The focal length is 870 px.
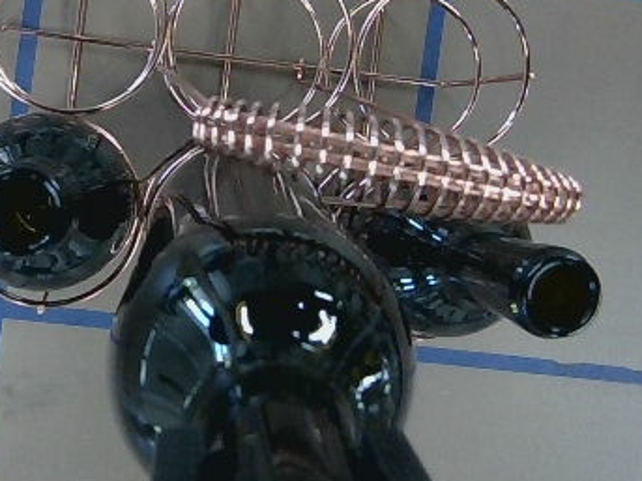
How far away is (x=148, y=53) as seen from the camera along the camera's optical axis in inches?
19.43

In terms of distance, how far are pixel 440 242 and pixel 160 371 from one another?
0.610ft

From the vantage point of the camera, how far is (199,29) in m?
0.499

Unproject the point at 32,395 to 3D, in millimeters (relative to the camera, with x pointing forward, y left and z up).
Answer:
(507, 169, -92)

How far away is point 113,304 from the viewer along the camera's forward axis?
51.0 cm

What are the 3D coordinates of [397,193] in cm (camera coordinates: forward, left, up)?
(20.3, -1.7, 1.1)

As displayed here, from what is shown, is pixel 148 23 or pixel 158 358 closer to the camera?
pixel 158 358

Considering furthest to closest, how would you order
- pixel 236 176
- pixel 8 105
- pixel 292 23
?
1. pixel 292 23
2. pixel 8 105
3. pixel 236 176

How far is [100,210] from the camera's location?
0.325 metres

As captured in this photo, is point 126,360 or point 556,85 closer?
point 126,360

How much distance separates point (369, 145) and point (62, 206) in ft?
0.327

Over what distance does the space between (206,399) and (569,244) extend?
1.435 feet

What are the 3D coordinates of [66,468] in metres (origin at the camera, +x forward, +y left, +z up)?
(0.517, 0.151, -0.136)

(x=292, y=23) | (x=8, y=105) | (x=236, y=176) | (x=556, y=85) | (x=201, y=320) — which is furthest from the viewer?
(x=556, y=85)

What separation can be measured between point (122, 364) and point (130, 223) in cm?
16.2

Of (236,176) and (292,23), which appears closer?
(236,176)

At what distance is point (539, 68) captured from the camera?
552 mm

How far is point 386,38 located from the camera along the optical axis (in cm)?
52.7

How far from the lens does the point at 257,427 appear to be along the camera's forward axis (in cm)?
15.3

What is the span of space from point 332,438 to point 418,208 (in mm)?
70

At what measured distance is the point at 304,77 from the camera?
1.700ft

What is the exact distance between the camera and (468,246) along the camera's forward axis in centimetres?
33.8

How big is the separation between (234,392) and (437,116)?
1.305 ft
